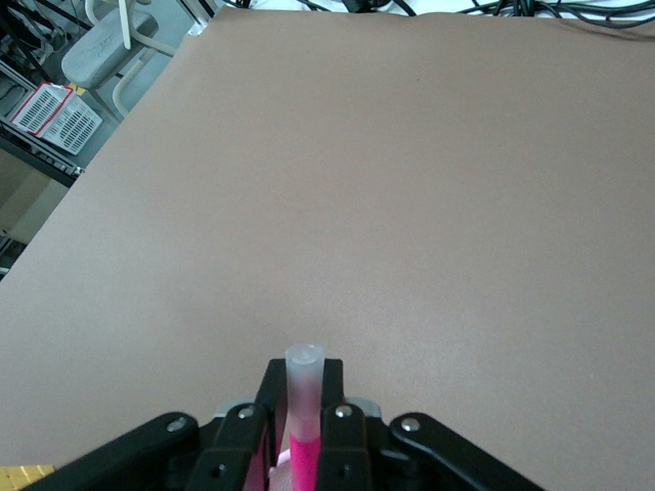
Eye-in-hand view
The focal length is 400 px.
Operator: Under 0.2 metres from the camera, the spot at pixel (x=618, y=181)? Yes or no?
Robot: no
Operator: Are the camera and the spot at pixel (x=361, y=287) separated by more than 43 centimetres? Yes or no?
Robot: no
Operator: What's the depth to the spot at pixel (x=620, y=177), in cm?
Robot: Its depth is about 28.6 centimetres.
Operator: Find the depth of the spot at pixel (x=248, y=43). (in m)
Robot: Approximately 0.592 metres.
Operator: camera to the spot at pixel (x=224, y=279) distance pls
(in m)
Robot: Its depth is about 0.406 metres.
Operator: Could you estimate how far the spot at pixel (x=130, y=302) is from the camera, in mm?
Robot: 452 millimetres.
